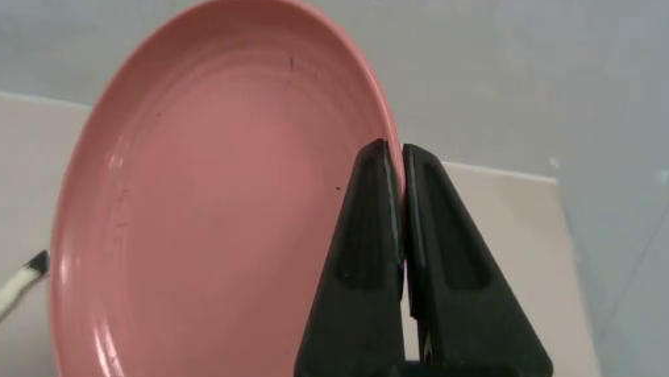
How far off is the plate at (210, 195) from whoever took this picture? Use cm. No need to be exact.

Around 18 centimetres.

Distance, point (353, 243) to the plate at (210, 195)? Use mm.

Around 104 millimetres.

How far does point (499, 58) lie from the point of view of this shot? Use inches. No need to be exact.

Around 22 inches.

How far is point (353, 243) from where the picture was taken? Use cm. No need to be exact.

Around 9 centimetres.

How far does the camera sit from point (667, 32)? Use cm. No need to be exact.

Around 49 centimetres.

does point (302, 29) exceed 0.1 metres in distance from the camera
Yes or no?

Yes.

